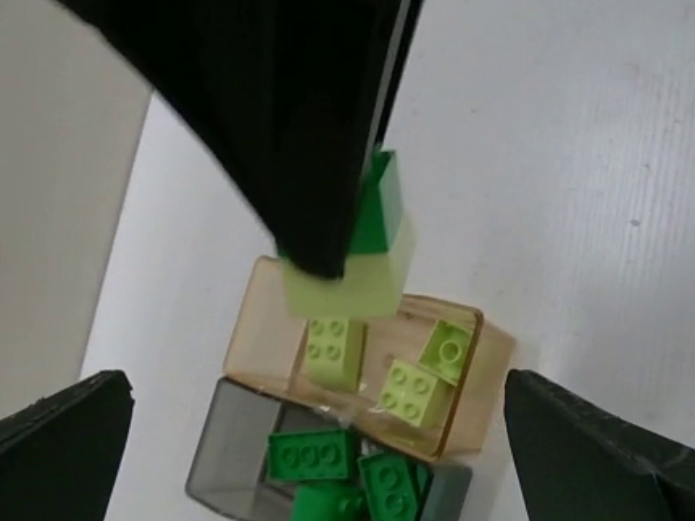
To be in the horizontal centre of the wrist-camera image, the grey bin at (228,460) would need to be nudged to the right.
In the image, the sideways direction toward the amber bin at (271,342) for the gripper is left.
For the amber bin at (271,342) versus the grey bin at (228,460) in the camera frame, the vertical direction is up.
